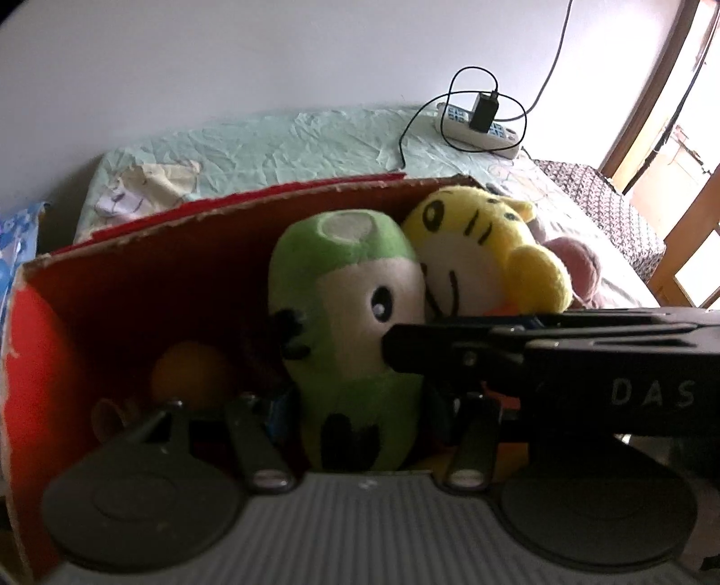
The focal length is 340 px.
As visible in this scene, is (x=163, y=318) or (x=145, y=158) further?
(x=145, y=158)

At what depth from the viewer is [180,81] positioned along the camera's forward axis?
35.9 cm

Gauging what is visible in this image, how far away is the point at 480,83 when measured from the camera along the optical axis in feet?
1.975

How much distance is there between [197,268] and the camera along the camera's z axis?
6.44 inches

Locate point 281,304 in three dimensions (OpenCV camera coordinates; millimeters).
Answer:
(-35, 2, 126)

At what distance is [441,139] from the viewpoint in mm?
529

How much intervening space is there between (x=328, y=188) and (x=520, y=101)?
2.596 feet

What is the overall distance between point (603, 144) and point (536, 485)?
1.441 meters

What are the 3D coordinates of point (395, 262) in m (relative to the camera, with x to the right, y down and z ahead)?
(0.010, -0.014, 0.127)

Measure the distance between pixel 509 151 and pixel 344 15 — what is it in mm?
377

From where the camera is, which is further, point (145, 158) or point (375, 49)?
point (375, 49)

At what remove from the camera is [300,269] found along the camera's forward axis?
0.407 feet

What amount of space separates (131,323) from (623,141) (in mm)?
1609

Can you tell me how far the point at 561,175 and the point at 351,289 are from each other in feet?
3.444

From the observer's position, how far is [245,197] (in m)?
0.158

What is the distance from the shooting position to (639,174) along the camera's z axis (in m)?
1.200

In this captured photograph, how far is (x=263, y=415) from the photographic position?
9.5 centimetres

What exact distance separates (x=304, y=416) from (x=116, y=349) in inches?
5.85

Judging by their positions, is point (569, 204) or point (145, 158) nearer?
point (145, 158)

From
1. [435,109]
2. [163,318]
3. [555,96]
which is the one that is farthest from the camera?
[555,96]

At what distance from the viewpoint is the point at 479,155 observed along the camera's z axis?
1.726 ft

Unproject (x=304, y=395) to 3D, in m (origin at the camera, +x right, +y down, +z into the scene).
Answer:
(-0.025, 0.037, 0.122)

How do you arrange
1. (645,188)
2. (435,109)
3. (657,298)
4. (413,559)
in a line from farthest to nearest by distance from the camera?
(645,188) → (657,298) → (435,109) → (413,559)
